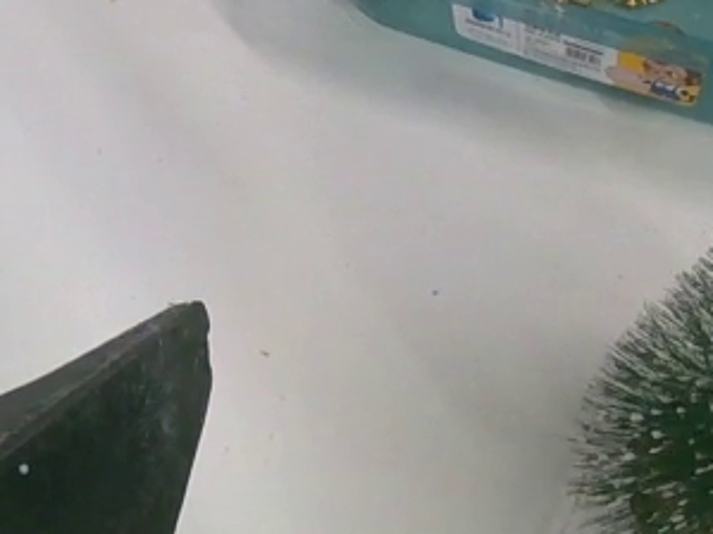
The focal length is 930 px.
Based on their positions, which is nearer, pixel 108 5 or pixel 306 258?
pixel 306 258

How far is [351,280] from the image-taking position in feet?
1.475

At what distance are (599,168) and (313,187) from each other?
0.144 meters

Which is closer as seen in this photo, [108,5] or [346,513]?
[346,513]

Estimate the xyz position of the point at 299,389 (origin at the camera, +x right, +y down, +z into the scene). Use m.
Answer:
(-0.024, 0.055, 0.431)

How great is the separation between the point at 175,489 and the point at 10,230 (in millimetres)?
384

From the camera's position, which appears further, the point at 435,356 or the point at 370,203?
the point at 370,203

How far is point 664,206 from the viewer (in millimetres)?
440

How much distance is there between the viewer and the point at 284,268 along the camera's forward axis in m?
0.458

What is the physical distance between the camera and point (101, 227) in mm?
485

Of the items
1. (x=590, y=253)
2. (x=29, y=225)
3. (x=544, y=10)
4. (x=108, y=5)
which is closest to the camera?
(x=544, y=10)

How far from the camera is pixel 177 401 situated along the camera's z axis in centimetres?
14.1

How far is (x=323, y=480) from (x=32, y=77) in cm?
28.4

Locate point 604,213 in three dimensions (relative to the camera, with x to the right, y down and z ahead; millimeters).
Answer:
(121, -26, 443)

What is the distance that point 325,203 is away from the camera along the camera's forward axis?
47.1 centimetres

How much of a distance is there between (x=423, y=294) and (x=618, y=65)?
143mm

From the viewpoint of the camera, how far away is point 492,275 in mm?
439

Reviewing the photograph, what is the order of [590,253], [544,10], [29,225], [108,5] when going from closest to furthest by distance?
[544,10]
[590,253]
[29,225]
[108,5]

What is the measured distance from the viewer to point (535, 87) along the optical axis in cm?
48.0

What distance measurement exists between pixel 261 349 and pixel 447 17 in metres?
0.185

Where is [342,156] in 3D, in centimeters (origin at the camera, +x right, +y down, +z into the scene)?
(-0.6, -5.7, 48.1)

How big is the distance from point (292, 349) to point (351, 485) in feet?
0.228

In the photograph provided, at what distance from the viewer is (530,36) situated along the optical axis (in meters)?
0.433
